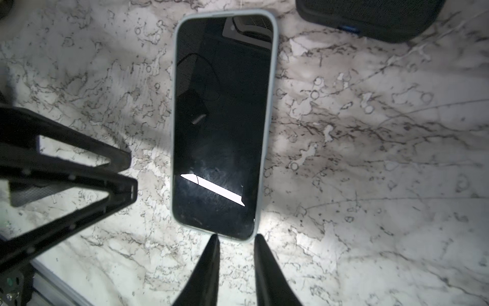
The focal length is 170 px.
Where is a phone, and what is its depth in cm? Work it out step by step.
Pixel: (222, 119)
Opposite edges: (172, 126), (269, 131)
Apparent span = √((269 - 172)² + (131 - 126)²) = 97 px
True span ≈ 7.6 cm
Depth = focal length · true span / apparent span = 170 · 7.6 / 97 = 13.3 cm
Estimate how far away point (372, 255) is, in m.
0.114
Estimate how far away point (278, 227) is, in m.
0.130
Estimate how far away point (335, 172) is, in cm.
11.5
